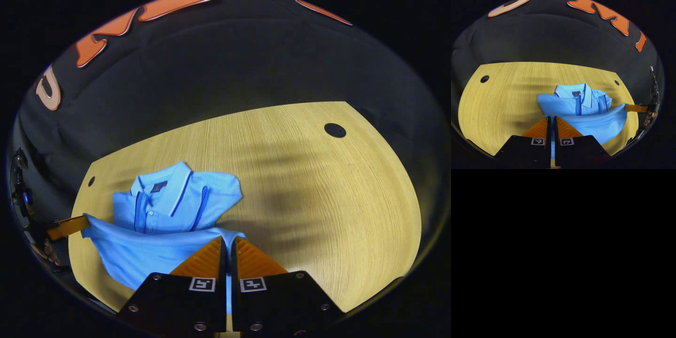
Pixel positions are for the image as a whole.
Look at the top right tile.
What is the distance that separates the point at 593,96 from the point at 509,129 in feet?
1.154

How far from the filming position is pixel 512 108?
0.634 ft

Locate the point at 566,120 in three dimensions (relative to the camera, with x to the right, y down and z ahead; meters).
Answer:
(0.010, 0.092, 0.154)

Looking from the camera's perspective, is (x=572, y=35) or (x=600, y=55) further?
(x=600, y=55)

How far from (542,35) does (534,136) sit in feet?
1.167

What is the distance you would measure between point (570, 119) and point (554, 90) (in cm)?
16.2

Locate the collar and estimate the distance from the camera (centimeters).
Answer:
(573, 89), 31.3 centimeters

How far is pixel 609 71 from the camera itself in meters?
0.538

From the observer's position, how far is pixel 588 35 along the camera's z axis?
0.261 meters

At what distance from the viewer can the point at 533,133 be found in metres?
0.073

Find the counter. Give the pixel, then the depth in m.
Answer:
[507, 93], 0.221 m

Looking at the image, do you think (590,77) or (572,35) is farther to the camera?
(590,77)

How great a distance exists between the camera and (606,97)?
322 millimetres

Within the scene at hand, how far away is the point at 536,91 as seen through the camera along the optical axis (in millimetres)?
269

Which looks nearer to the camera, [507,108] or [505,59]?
[507,108]

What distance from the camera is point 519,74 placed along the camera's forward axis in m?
0.307

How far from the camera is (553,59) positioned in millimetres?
379

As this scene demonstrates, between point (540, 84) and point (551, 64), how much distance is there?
0.172 meters

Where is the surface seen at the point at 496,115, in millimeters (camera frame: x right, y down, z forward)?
(-215, 117, 151)
